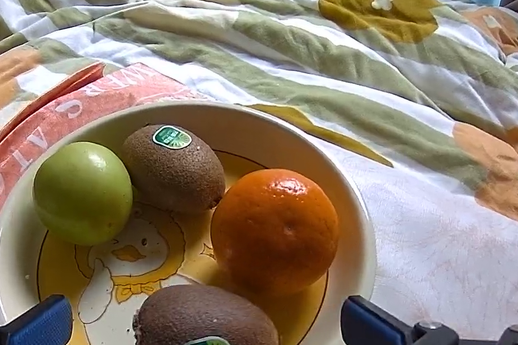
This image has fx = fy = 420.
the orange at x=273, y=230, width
5.9 cm
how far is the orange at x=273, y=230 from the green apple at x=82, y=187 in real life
9.7 cm
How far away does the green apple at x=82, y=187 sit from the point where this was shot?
20.8 cm
